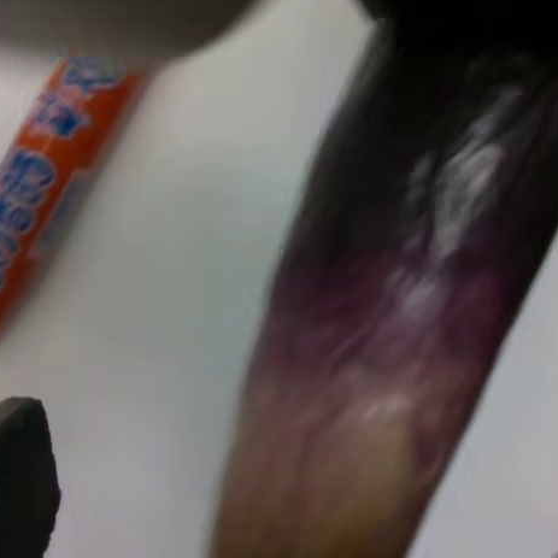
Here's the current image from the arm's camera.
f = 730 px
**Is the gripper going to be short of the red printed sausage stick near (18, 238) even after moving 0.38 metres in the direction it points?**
No

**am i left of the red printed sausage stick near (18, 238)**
No

